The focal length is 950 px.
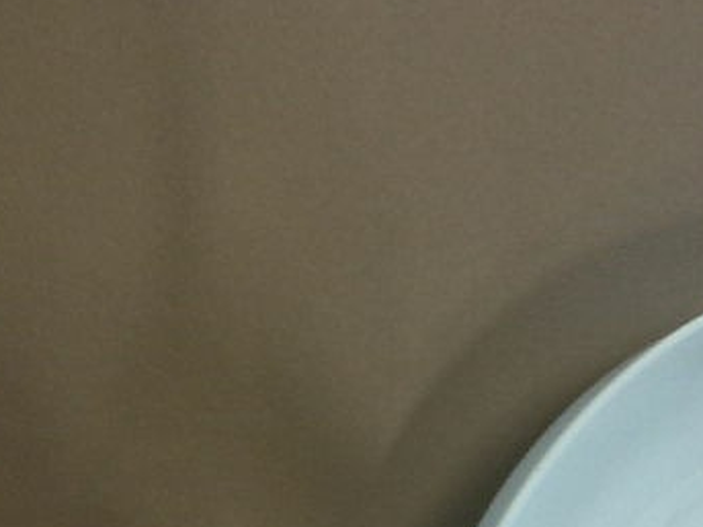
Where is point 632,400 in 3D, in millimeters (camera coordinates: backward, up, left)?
(-166, -24, -50)

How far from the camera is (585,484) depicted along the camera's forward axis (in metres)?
0.169

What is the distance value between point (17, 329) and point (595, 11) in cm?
11.5

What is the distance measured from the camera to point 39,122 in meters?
0.147

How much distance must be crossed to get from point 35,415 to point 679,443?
0.382 ft

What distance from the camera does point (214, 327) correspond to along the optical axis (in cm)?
15.6

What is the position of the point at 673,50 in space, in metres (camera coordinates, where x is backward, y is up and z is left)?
(-0.184, 0.041, -0.062)

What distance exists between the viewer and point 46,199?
14.8 centimetres

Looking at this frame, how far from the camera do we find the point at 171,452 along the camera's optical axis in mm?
154

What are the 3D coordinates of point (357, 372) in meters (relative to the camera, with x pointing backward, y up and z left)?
(-0.164, -0.019, -0.001)

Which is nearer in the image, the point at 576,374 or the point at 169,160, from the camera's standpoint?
the point at 169,160

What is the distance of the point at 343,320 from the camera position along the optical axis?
16.3cm

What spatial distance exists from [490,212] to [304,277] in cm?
3.7

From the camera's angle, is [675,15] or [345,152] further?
[675,15]

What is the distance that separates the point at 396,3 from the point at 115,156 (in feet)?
0.178

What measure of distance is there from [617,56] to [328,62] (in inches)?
2.24

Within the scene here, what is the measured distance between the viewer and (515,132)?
0.568 feet

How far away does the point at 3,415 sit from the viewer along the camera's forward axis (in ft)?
0.478

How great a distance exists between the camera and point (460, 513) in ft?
0.558

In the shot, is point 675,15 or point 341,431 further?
point 675,15

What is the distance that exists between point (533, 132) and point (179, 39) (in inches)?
2.53
